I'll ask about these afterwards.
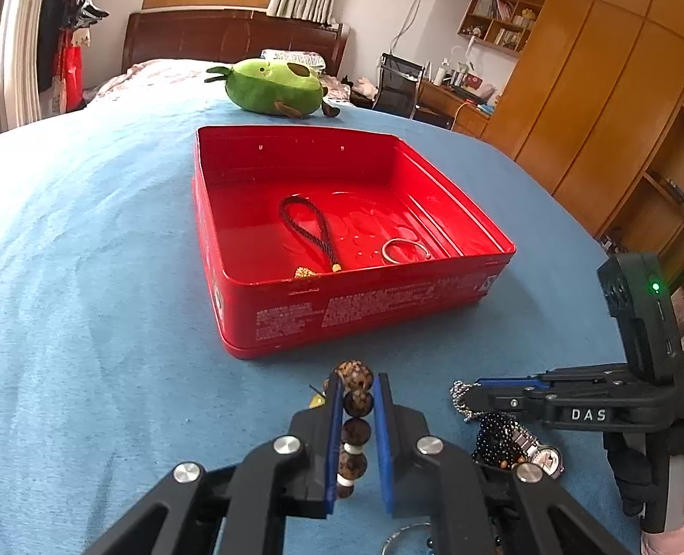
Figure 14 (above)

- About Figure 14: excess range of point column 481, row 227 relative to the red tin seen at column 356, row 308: 93 millimetres
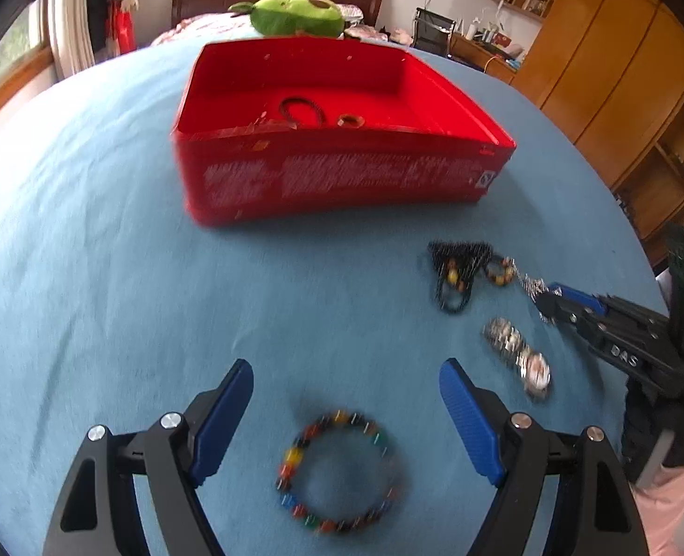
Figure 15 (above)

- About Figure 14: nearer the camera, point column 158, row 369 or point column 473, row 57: point column 158, row 369
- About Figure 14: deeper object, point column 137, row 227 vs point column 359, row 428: point column 137, row 227
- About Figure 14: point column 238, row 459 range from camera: 152 millimetres
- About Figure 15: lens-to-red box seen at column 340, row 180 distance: 177 millimetres
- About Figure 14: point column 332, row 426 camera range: 88 millimetres
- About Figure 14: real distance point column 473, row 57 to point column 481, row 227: 3236 millimetres
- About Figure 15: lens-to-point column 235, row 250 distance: 169 millimetres
